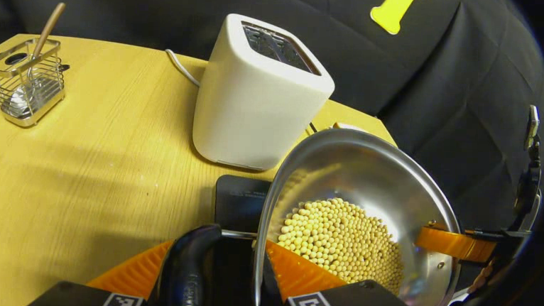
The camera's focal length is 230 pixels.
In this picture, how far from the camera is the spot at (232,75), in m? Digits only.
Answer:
0.192
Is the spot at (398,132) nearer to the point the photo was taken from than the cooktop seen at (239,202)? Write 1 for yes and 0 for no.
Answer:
0
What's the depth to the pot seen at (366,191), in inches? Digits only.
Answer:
9.8
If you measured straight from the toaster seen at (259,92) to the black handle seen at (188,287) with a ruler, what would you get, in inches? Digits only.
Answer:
7.1
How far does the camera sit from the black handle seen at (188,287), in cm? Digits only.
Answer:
8.1
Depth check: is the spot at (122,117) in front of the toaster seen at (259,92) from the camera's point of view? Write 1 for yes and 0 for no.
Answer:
0
